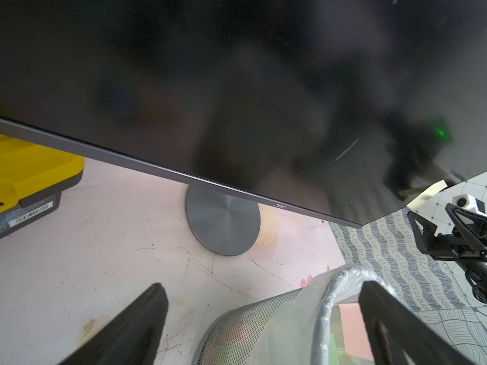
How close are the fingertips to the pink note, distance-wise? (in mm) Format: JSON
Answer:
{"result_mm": 285}
